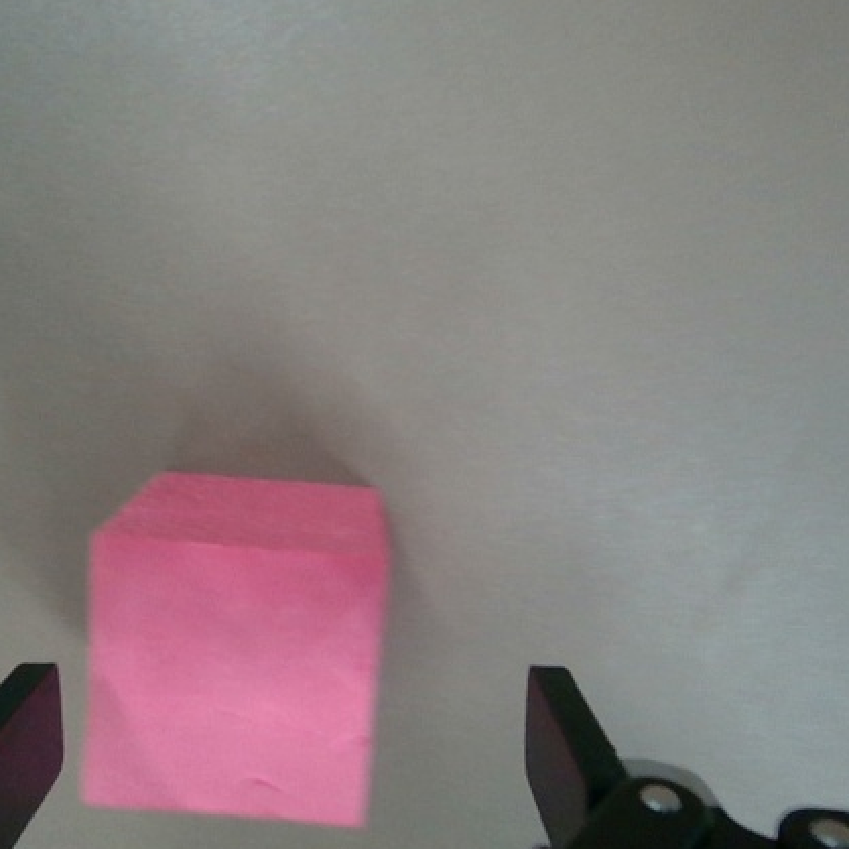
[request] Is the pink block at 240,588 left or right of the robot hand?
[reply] Should be left.
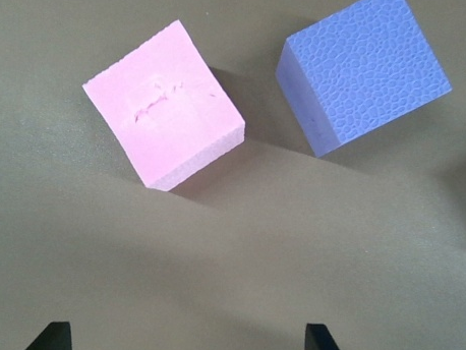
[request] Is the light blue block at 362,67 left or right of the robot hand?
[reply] Should be right.
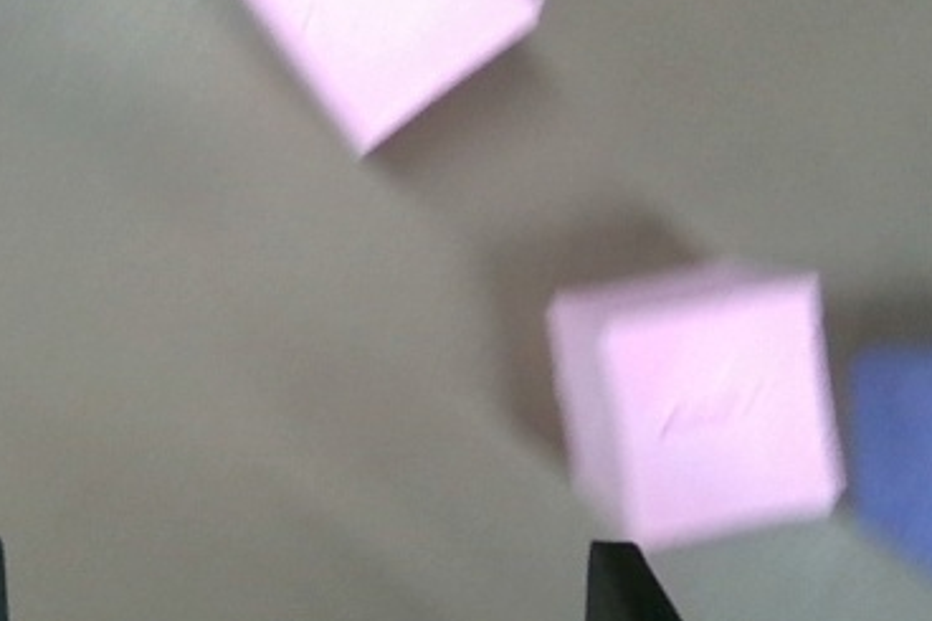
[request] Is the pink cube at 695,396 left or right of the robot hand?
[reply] Should be right.
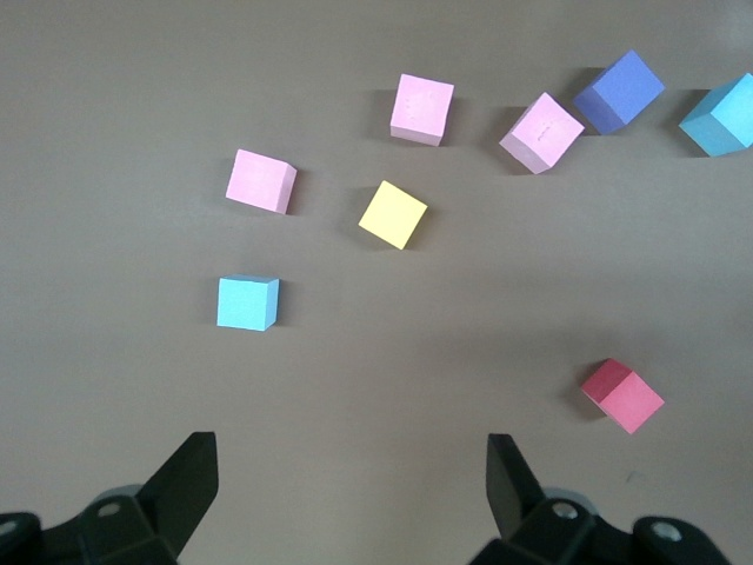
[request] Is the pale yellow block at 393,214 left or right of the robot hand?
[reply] Should be right.
